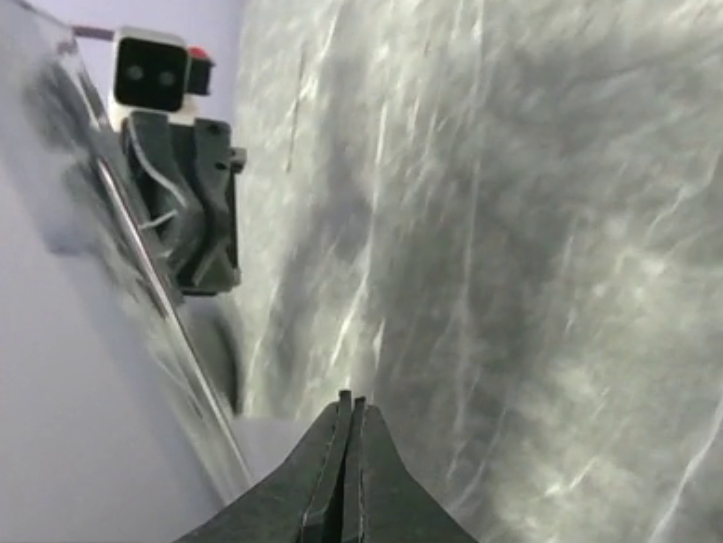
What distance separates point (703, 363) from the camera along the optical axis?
0.572ft

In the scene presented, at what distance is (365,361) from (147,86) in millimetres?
209

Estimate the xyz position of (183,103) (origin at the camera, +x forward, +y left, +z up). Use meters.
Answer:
(0.456, 0.108, 0.102)

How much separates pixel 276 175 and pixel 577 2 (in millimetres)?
394

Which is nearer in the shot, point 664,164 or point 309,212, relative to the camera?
point 664,164

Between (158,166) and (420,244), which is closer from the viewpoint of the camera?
(420,244)

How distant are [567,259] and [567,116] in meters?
0.047

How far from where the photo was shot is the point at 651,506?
18.5 centimetres

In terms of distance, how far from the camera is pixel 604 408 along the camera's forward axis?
0.206 m

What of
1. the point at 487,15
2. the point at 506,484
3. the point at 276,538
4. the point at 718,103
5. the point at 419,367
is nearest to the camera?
the point at 276,538

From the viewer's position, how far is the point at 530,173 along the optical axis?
0.254 metres

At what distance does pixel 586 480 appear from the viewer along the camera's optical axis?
21.1 cm

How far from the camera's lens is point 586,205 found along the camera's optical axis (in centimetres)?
22.4

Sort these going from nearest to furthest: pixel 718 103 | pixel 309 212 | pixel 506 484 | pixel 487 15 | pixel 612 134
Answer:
pixel 718 103
pixel 612 134
pixel 506 484
pixel 487 15
pixel 309 212

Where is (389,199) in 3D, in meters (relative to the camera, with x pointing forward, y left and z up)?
(0.372, -0.014, 0.035)

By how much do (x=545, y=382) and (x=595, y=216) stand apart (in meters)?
0.055

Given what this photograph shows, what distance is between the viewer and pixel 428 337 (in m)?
0.318

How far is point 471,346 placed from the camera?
0.281 metres

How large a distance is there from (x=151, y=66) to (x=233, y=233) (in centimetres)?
11.9

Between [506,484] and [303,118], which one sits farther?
[303,118]

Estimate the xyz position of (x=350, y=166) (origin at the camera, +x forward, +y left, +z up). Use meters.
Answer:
(0.433, 0.006, 0.061)

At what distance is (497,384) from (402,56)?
18.6cm

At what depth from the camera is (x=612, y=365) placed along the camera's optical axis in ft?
0.673
